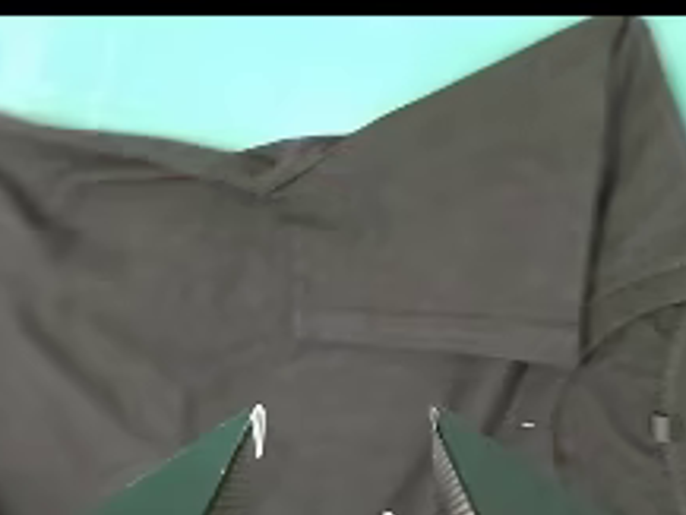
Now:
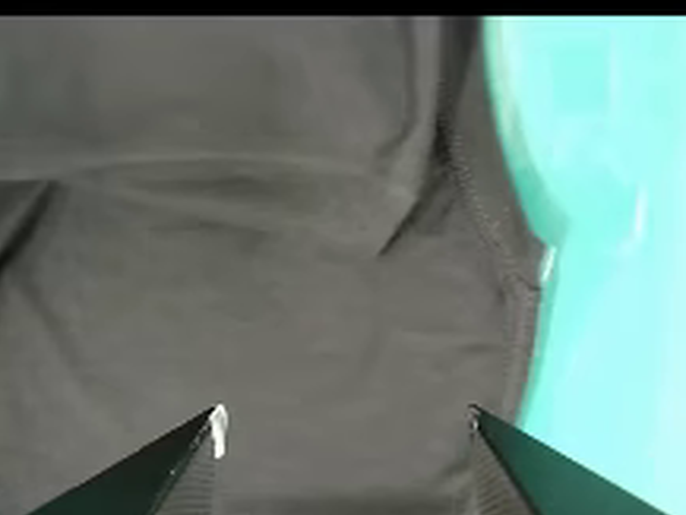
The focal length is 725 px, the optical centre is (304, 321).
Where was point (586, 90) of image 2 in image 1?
out of view
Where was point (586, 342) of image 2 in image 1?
out of view
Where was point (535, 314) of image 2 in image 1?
out of view
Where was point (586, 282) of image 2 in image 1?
out of view
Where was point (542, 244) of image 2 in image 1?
out of view
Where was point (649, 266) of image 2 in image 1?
out of view
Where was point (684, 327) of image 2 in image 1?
out of view
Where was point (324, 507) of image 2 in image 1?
out of view
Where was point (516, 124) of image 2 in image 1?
out of view
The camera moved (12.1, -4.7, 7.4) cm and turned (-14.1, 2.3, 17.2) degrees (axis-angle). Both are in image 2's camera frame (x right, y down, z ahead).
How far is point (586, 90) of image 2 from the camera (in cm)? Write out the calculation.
In image 1: out of view, so can't triangulate
Depth by eye ~ 29.7 cm
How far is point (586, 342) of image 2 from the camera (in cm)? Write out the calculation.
In image 1: out of view, so can't triangulate
Depth by eye ~ 32.5 cm
